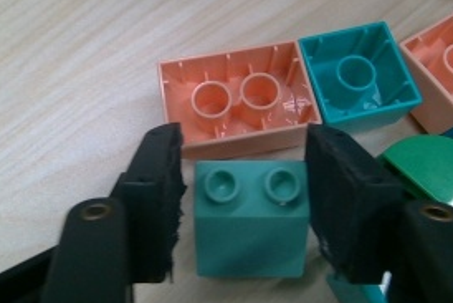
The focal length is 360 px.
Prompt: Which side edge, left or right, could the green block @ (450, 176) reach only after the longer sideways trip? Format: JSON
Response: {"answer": "left"}

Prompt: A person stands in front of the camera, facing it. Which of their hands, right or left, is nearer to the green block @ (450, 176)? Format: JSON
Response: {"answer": "left"}

